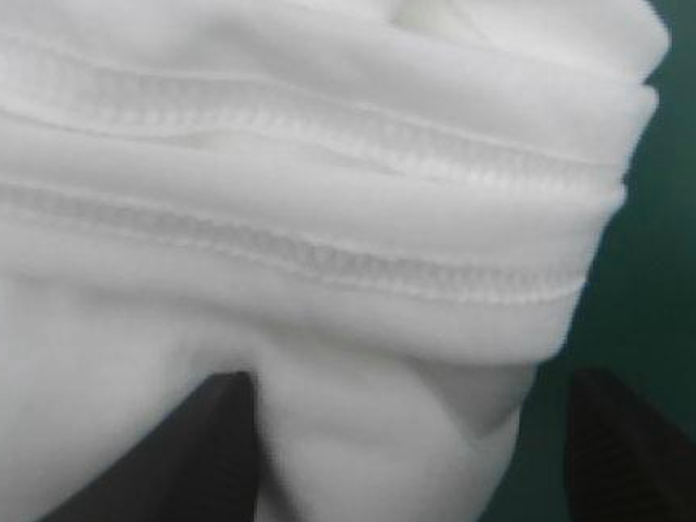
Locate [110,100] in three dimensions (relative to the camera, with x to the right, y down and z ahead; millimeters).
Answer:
(-33, -22, 111)

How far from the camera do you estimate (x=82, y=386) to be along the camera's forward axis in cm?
12.0

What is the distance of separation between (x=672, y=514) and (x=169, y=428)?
0.059 m

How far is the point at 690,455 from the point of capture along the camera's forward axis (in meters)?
0.090

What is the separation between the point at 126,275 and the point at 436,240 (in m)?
0.045

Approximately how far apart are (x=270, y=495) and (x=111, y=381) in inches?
1.19

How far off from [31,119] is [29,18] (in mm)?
14

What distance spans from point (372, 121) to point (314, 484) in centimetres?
5.6

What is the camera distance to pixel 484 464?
12.7 centimetres

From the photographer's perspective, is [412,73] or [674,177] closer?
[412,73]

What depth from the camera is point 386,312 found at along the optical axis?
11.4cm

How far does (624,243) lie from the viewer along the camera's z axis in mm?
138

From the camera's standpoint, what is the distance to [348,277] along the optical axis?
0.371 ft

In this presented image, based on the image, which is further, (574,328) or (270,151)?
(574,328)

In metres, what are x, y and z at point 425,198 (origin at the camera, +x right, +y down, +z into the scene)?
(0.011, -0.009, 0.108)

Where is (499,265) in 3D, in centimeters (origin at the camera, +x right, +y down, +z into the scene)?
(2.1, 0.1, 11.2)

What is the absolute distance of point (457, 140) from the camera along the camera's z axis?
0.110 m

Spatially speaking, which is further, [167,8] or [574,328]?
[574,328]

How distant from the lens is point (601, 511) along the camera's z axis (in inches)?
4.06

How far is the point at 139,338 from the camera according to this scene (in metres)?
0.120

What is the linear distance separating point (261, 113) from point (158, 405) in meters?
0.046
